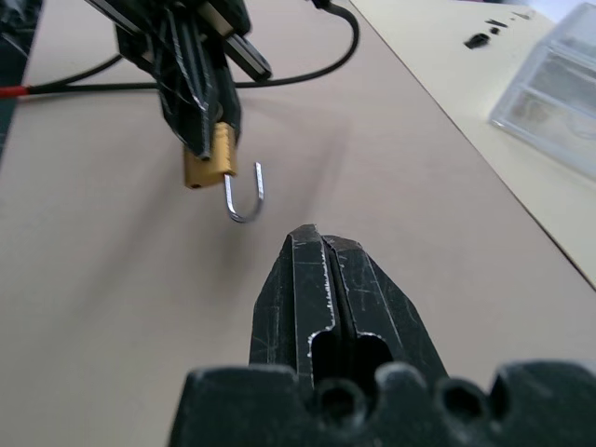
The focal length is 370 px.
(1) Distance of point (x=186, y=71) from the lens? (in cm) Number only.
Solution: 14.9
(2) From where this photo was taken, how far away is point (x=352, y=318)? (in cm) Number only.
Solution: 6.4
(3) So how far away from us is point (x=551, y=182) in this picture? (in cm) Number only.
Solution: 32.5
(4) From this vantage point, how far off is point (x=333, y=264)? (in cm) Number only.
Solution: 7.6
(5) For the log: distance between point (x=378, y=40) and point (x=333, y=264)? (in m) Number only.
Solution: 0.478
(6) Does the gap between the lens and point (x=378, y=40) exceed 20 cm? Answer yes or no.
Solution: yes
